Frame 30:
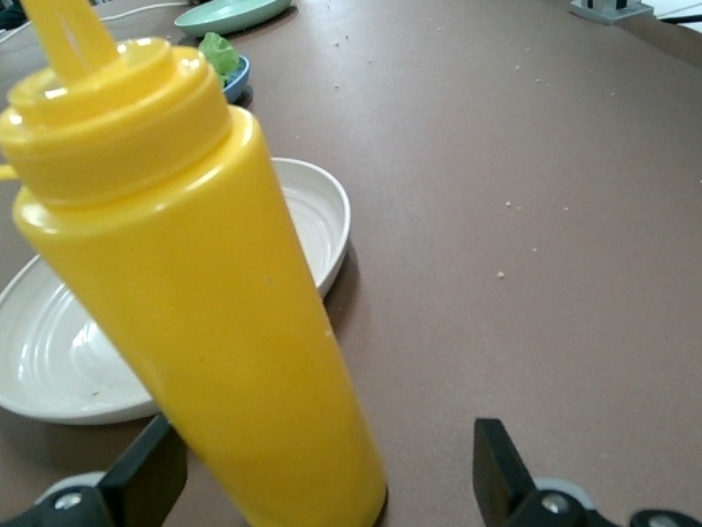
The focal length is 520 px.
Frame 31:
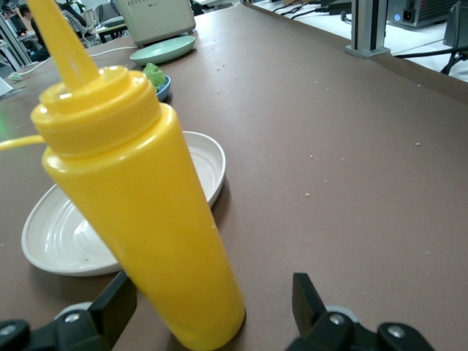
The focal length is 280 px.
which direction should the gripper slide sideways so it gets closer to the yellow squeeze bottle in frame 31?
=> left
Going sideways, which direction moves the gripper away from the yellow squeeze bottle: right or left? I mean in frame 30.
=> right
